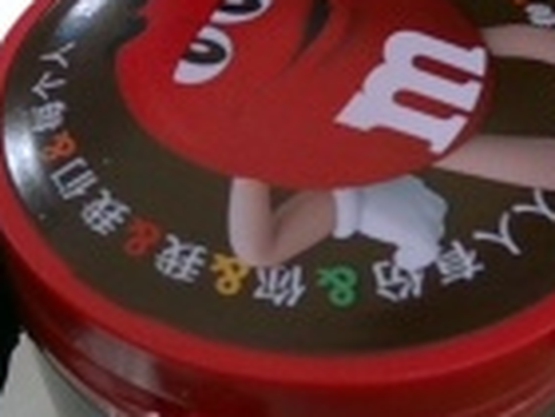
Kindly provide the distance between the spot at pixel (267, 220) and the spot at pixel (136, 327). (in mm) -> 14
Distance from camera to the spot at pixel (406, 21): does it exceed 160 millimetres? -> nope
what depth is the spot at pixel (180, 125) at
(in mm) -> 76
